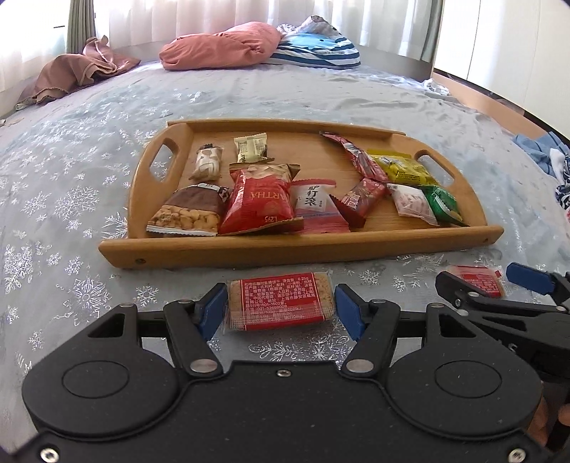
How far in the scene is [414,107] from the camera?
2.254 ft

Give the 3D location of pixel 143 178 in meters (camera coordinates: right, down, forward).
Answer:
(-0.122, -0.040, 0.206)

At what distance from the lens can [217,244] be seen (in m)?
0.169

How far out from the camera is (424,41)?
1.312 metres

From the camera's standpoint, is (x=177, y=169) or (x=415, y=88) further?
(x=415, y=88)

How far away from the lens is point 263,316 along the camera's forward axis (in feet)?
0.457

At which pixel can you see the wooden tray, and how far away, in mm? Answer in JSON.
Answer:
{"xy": [299, 246], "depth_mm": 178}

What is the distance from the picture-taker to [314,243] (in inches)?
7.10

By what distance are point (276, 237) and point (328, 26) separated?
55.47 inches

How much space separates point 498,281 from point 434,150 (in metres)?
0.211

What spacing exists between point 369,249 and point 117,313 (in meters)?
0.168

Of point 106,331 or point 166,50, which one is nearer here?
point 106,331

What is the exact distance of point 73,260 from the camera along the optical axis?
16.3 cm

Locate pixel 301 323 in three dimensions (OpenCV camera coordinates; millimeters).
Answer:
(10, 55, 141)

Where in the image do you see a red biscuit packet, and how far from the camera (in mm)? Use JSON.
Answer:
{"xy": [281, 305], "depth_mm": 144}

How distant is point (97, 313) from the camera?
0.137m

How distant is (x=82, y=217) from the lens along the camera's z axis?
7.88 inches

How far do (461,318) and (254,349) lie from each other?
0.356 feet

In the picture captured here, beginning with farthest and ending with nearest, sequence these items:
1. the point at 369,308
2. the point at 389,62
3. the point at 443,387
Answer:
the point at 389,62 → the point at 369,308 → the point at 443,387
